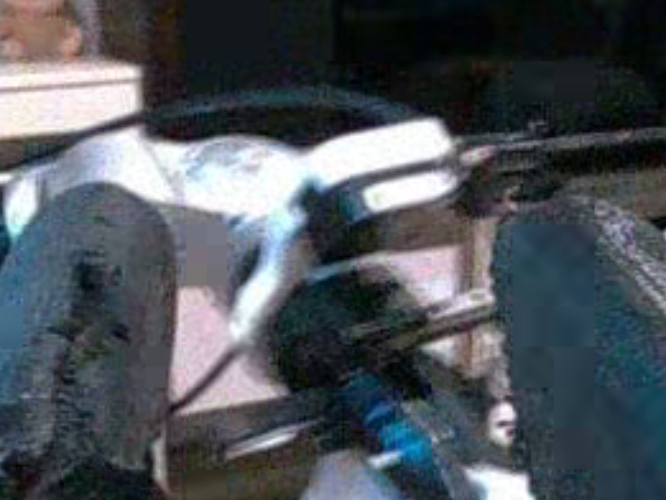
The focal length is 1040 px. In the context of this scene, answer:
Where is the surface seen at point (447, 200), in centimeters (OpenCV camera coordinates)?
(3.9, -1.8, 36.5)

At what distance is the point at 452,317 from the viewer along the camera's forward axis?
0.362 metres

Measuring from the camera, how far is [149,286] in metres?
0.087

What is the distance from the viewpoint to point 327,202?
1.171 feet

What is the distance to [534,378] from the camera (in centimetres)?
8.6

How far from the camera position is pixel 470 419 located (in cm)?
33.8

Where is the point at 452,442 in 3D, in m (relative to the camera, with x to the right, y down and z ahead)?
(0.036, 0.058, 0.325)

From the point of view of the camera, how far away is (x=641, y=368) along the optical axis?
7.2cm

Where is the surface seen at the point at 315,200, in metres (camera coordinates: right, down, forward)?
(-0.007, -0.018, 0.361)

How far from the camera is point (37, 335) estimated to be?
0.071 meters

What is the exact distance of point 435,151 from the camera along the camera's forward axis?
1.209ft

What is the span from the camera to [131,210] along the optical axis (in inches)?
3.93
